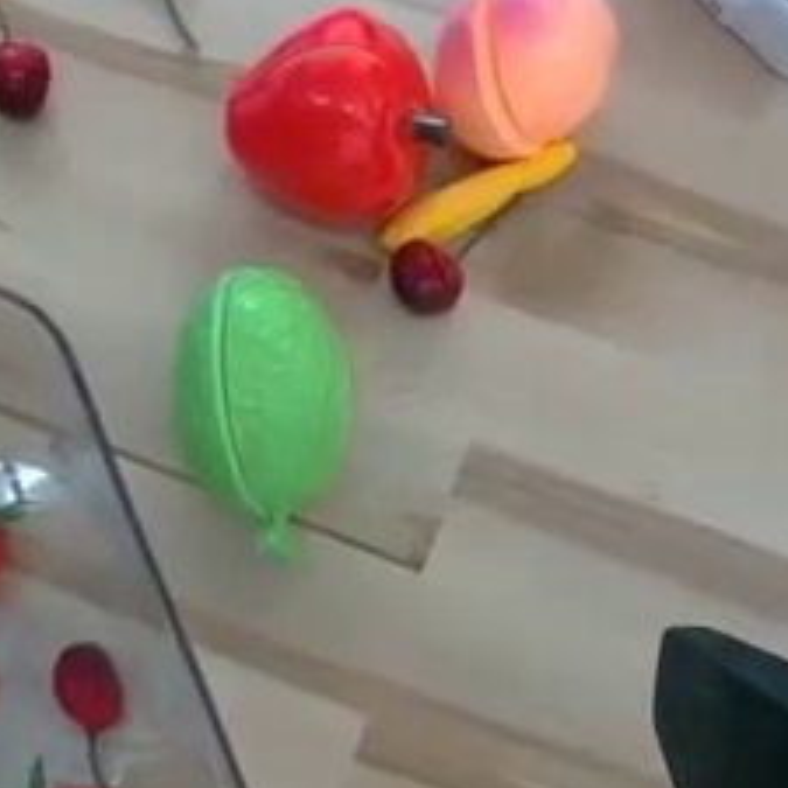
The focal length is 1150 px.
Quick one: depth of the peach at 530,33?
about 0.329 metres
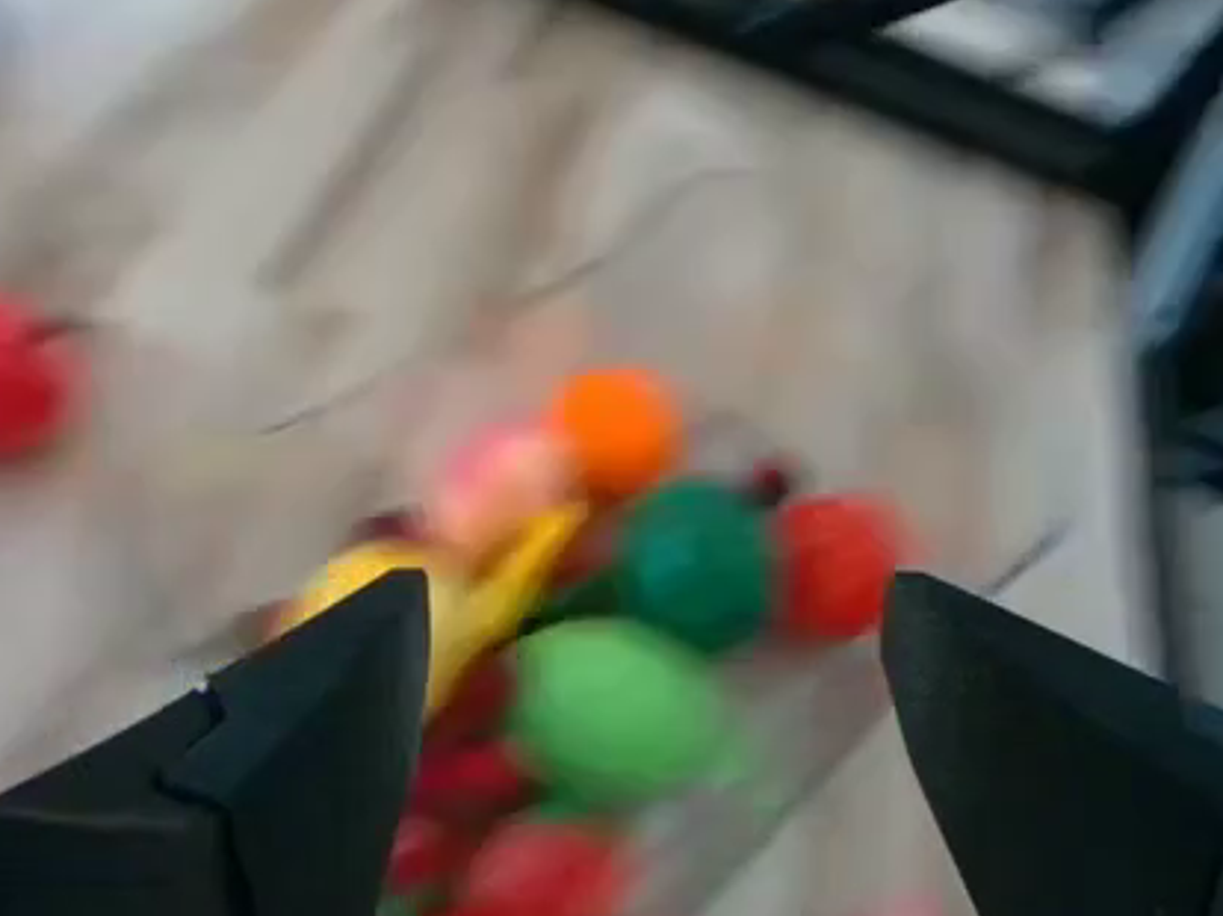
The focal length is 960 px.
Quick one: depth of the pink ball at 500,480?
about 0.318 metres
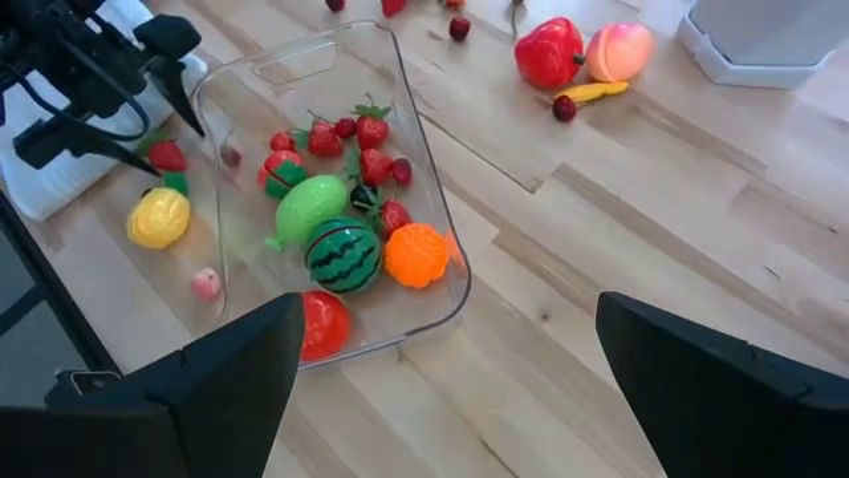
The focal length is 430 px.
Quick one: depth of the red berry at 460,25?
about 0.444 metres
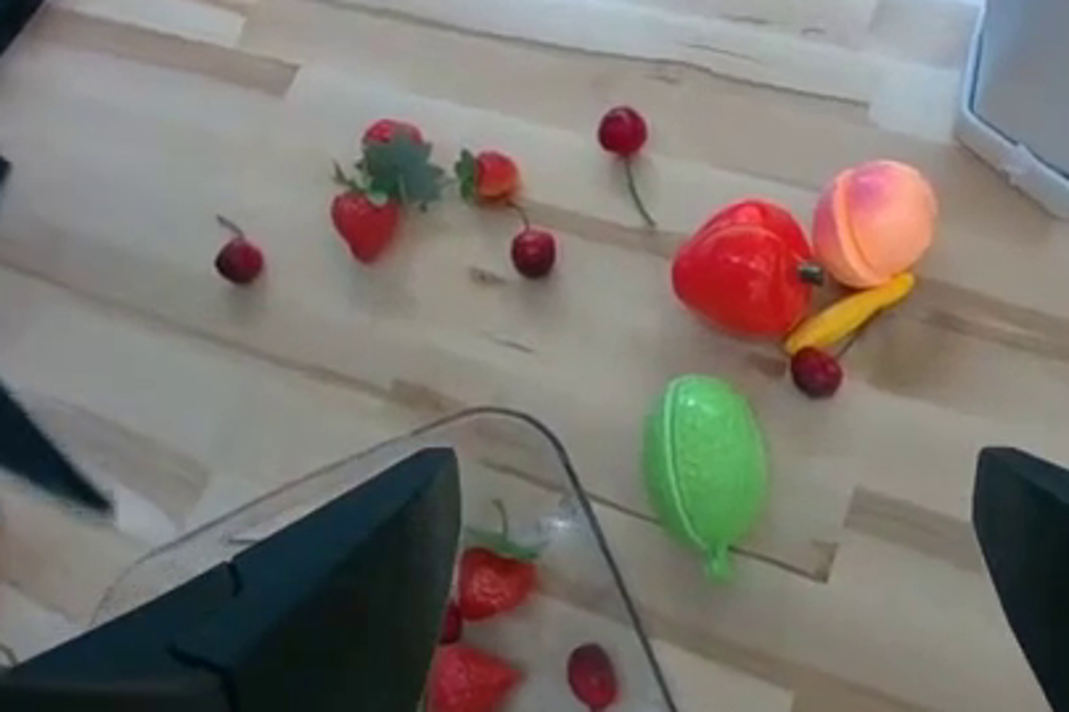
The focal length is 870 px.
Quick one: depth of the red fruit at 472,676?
about 0.335 metres
